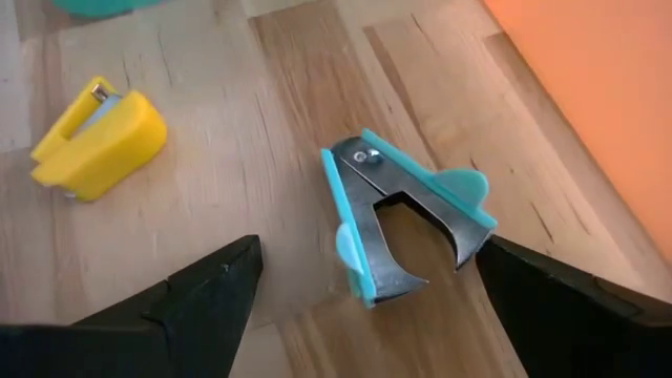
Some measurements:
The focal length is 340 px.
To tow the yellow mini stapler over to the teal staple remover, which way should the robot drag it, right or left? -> right
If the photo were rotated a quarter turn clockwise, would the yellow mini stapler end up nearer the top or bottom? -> top
